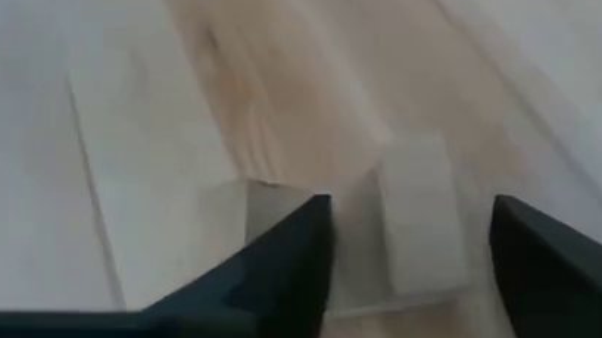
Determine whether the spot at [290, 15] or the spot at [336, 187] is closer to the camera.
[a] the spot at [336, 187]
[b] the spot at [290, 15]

[a] the spot at [336, 187]

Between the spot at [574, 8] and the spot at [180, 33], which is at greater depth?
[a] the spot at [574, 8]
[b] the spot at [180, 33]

[b] the spot at [180, 33]

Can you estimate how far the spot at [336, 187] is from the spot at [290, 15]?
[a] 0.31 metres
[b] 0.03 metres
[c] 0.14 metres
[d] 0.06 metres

[d] 0.06 metres

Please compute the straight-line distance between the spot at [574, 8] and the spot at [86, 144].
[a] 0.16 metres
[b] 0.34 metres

[a] 0.16 metres

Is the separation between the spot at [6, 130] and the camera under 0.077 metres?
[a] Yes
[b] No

[b] No

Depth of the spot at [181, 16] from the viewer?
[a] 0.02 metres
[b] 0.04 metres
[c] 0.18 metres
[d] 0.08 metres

[c] 0.18 metres

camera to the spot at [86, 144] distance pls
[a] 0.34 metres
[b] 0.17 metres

[b] 0.17 metres

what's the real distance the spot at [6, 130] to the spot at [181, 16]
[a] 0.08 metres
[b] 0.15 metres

[a] 0.08 metres

